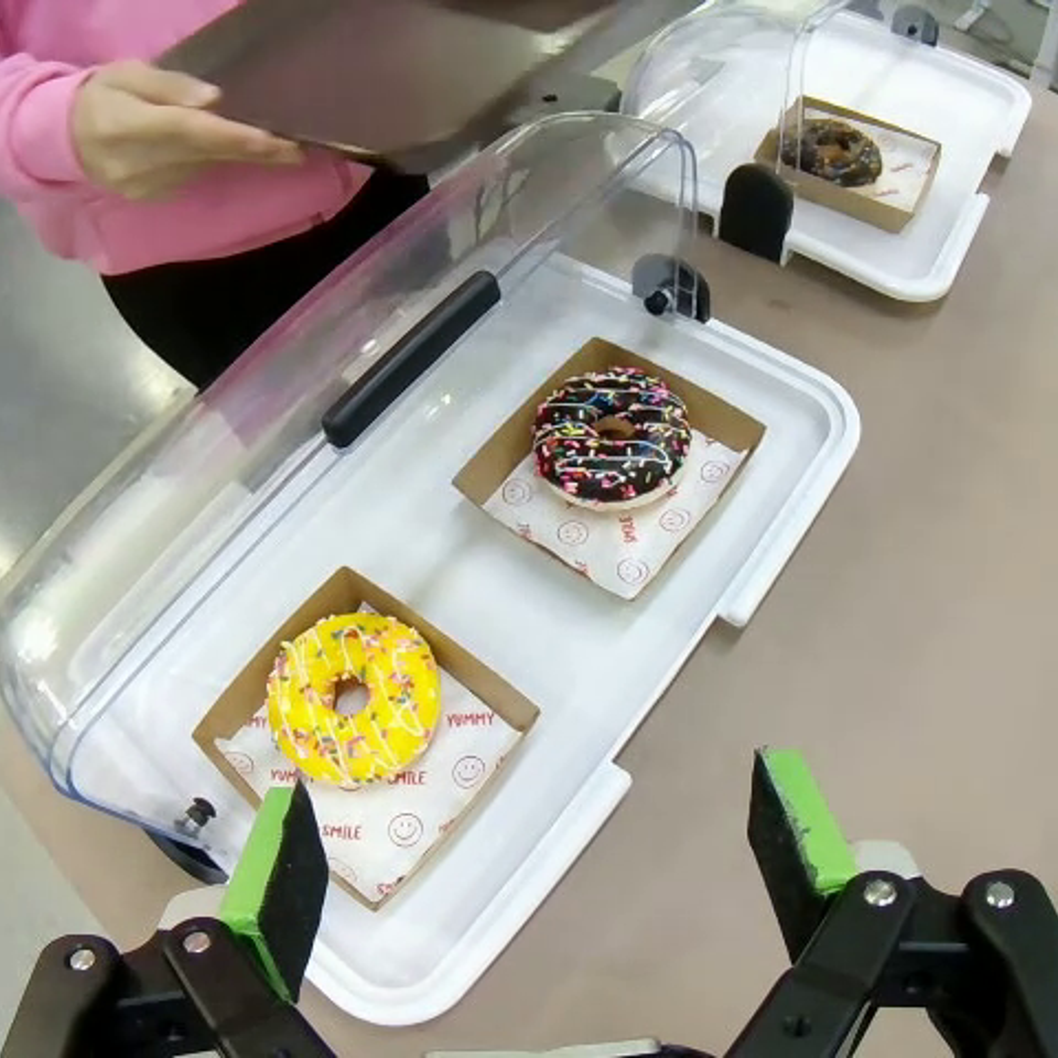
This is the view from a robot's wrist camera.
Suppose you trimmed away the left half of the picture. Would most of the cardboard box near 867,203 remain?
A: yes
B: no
A

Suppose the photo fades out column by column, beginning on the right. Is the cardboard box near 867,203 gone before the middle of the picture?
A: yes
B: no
A

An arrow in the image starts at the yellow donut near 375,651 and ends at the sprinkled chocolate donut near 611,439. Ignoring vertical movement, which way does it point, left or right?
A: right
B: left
A

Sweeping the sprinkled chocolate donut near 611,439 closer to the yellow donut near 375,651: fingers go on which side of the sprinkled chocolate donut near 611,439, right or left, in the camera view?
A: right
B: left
A

